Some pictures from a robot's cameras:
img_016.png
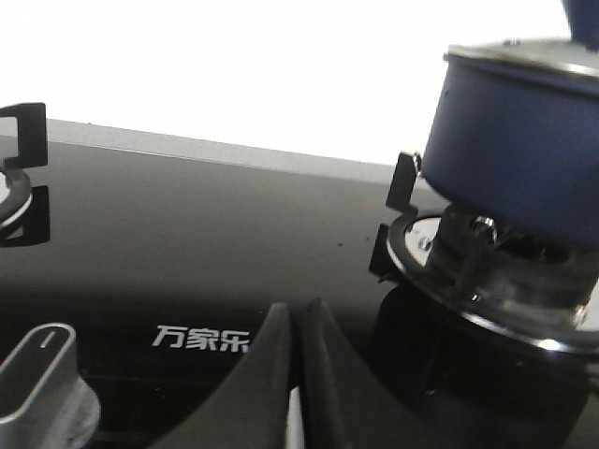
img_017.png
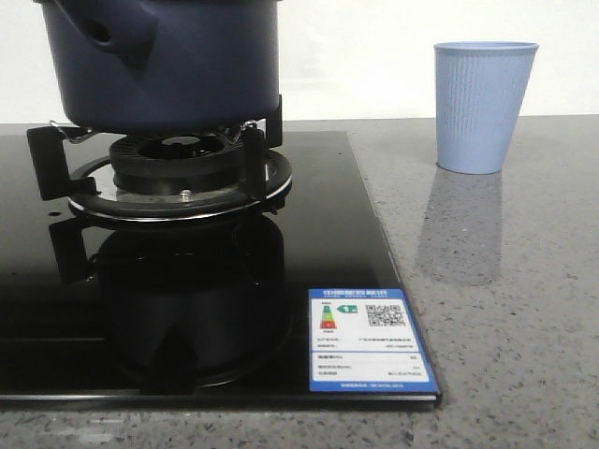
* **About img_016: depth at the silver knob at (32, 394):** 5 inches.
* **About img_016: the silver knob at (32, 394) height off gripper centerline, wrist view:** 1 inch down.
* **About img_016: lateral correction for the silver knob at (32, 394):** Left.
